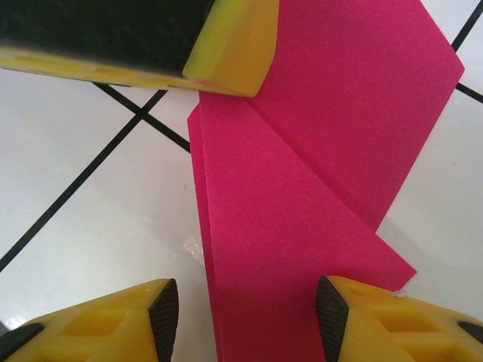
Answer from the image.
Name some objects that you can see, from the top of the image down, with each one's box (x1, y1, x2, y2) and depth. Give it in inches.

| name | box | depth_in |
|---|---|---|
| pink folded paper | [248, 0, 463, 231] | 5.3 |
| pink folded paper | [189, 94, 414, 362] | 4.4 |

